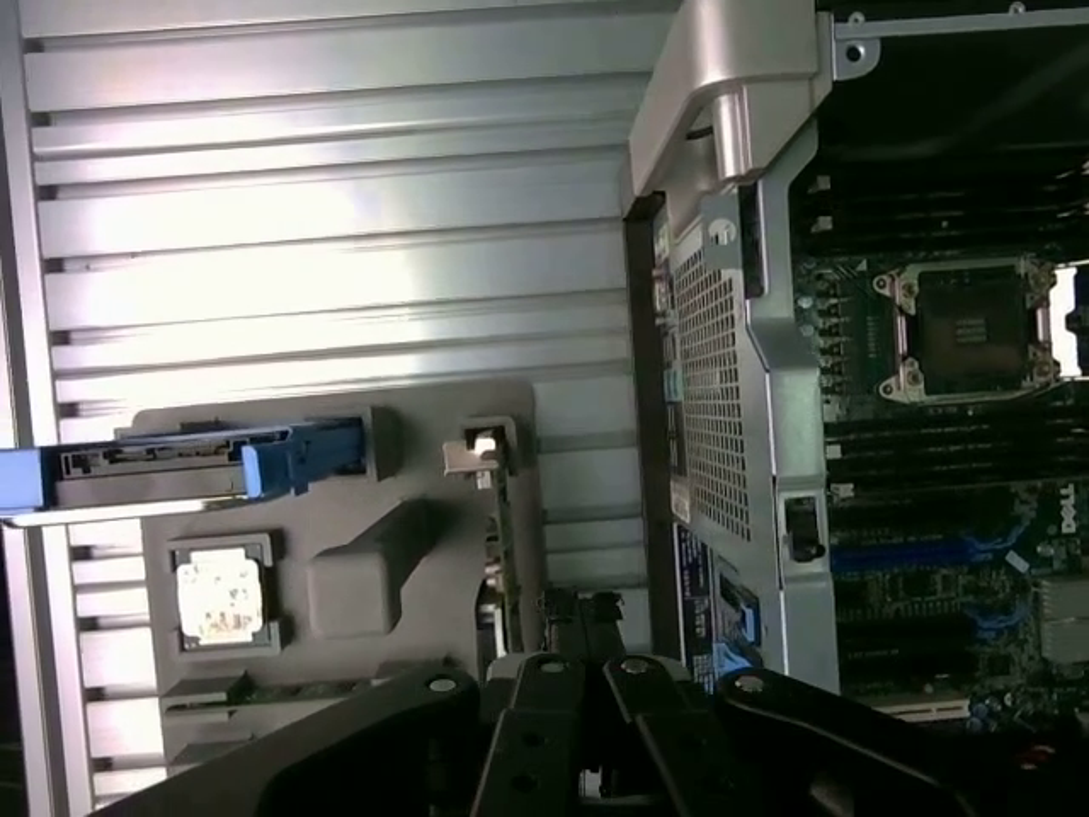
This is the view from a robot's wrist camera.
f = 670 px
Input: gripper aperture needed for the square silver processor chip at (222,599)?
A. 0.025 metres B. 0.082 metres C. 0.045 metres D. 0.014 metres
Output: C.
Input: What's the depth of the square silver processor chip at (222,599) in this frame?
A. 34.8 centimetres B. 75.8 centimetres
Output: A.
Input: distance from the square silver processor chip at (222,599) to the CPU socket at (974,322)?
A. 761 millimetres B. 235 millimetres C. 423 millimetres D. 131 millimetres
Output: C.
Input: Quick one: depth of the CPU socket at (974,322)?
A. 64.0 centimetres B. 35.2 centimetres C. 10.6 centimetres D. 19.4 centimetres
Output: B.
